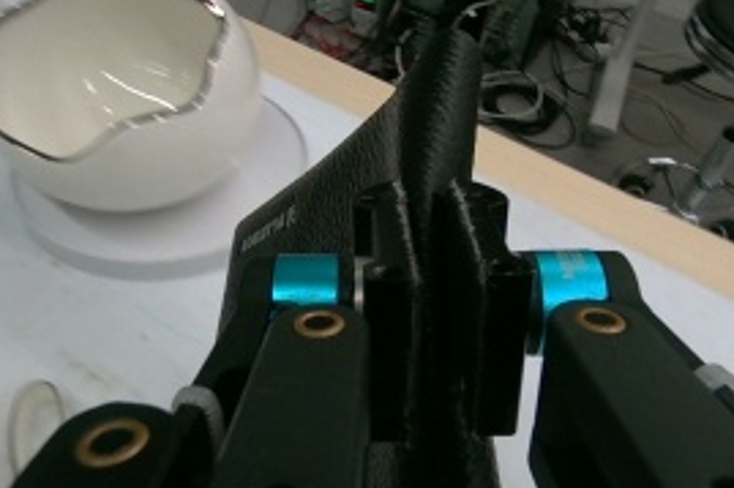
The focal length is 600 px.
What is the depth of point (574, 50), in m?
1.837
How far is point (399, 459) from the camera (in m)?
0.103
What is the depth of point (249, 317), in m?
0.086
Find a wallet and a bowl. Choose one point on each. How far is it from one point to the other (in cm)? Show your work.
Wallet: pixel (440, 143), depth: about 14.0 cm
Bowl: pixel (113, 88), depth: about 31.3 cm
Difference across the image: about 16.7 cm
Depth difference = 31.3 - 14.0 = 17.3 cm
Straight-line distance = sqrt(difference across the image^2 + depth difference^2) = sqrt(16.7^2 + 17.3^2) = 24.0 cm
